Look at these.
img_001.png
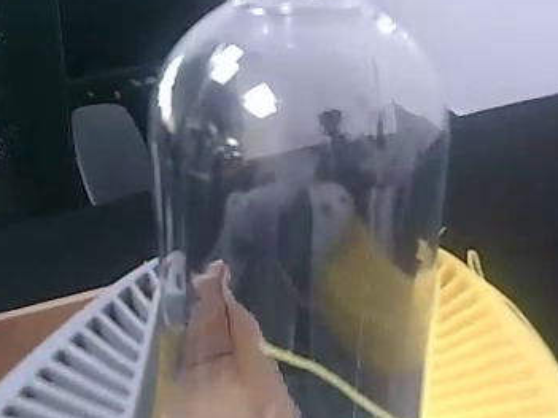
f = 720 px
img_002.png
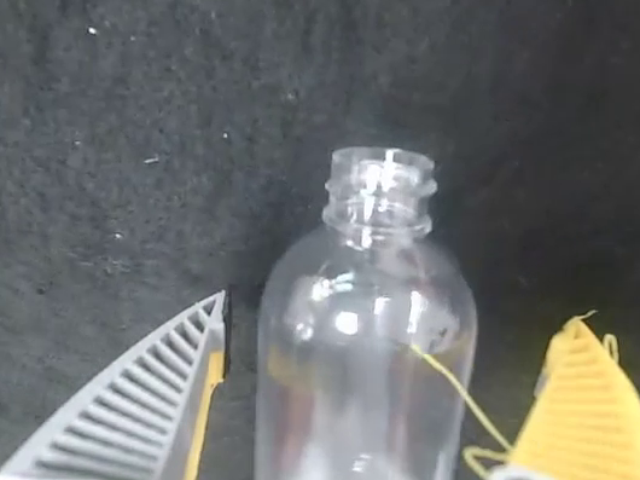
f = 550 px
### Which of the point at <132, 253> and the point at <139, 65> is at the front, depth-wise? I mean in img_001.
Looks like the point at <132, 253>.

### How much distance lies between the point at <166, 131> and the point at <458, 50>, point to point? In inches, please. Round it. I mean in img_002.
roughly 3 in

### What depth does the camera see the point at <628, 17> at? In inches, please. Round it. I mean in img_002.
4 in.

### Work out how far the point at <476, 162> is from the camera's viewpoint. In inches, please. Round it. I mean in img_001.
Roughly 21 in from the viewpoint.

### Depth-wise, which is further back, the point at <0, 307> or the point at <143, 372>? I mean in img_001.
The point at <0, 307>, I'd say.

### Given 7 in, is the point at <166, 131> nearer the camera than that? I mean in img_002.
Yes.

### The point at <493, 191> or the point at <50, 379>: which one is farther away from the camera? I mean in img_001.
The point at <493, 191> is deeper.

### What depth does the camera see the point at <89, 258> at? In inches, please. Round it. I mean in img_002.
Estimated at 5 in.

